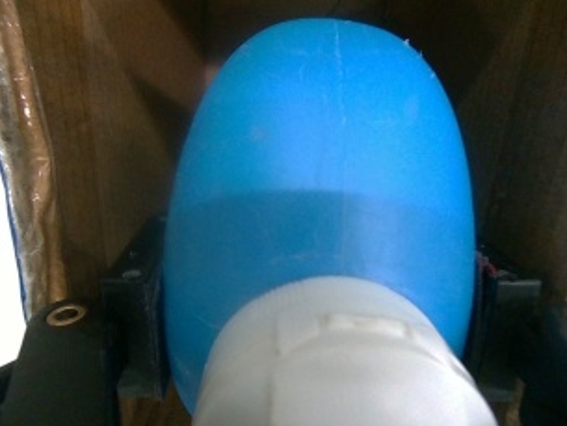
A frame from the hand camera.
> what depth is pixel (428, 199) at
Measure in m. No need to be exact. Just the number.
0.07
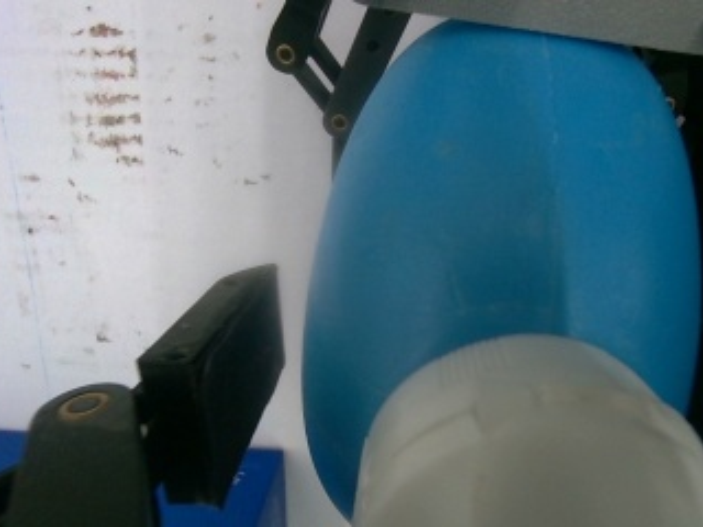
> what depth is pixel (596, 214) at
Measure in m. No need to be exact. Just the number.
0.06
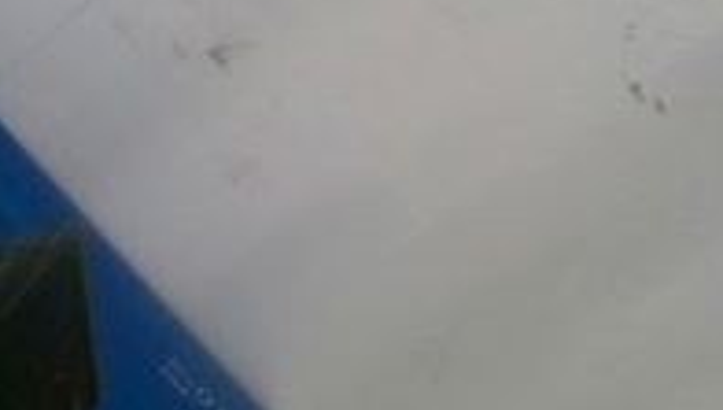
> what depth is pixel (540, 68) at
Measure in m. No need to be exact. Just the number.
0.28
